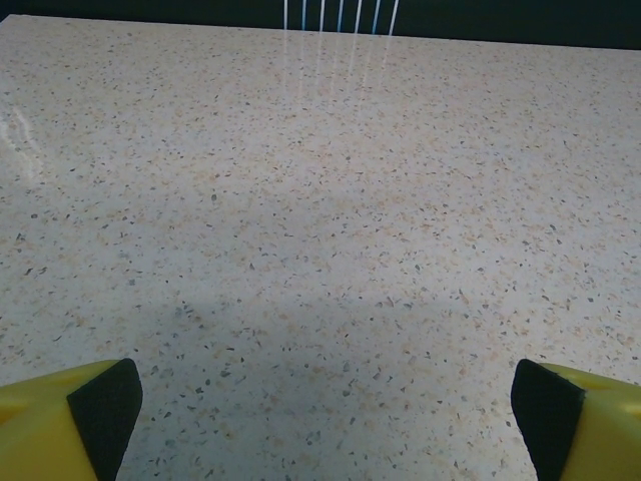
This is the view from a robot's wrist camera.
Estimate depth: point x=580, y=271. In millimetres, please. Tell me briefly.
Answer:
222 millimetres, roughly.
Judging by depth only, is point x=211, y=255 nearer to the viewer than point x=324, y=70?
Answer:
Yes
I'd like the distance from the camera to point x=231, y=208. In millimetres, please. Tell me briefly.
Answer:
Roughly 232 millimetres.
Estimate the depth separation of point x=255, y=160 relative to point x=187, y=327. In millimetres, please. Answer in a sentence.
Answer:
It's 80 millimetres deeper.
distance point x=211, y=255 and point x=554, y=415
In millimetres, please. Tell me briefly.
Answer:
About 171 millimetres.
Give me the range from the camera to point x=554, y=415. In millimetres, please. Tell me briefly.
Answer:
Roughly 79 millimetres.
